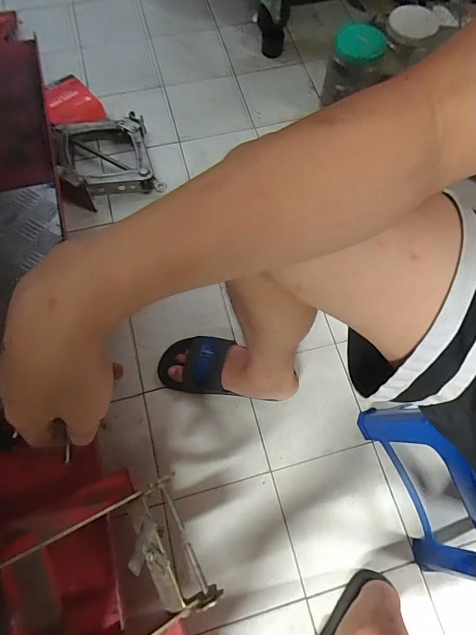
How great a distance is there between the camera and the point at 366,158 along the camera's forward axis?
19.8 centimetres

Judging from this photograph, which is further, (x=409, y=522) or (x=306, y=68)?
(x=306, y=68)

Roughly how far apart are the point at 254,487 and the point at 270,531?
7.4cm

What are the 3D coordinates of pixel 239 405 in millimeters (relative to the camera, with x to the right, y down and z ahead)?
(4, 169, 708)

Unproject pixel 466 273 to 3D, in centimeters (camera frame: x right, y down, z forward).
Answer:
(17.4, -3.4, 28.1)

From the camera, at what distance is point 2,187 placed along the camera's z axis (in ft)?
2.037

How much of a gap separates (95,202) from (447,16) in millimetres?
942

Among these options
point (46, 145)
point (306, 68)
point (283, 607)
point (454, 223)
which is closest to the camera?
point (454, 223)

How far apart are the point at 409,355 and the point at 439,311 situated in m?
0.053

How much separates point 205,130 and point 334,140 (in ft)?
2.692

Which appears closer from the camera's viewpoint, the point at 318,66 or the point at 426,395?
the point at 426,395

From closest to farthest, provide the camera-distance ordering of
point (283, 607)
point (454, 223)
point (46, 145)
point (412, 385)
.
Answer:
1. point (454, 223)
2. point (412, 385)
3. point (283, 607)
4. point (46, 145)

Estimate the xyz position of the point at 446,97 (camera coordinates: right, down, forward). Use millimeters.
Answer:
(112, -118, 198)

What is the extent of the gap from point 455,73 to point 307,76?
0.945 meters

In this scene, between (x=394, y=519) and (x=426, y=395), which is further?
(x=394, y=519)

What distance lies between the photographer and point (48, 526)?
442 millimetres

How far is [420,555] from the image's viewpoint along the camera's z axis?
0.636 metres

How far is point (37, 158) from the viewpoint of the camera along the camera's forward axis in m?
0.639

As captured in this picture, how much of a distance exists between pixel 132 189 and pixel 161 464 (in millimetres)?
582

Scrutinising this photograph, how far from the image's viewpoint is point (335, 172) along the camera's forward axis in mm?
196

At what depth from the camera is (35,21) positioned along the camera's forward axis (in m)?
0.959

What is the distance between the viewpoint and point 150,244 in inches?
6.86

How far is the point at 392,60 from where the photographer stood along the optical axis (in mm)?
840
